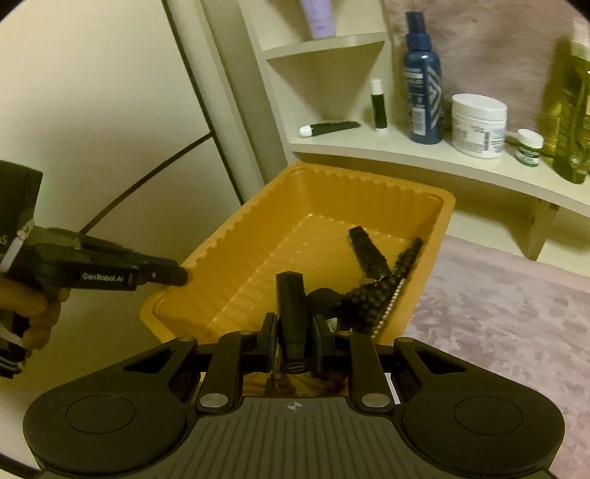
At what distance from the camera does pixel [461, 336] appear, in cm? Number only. 21
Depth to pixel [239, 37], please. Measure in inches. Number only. 14
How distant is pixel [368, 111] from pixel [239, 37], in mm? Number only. 265
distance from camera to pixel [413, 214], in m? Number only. 0.29
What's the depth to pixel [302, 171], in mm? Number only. 348
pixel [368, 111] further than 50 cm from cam no
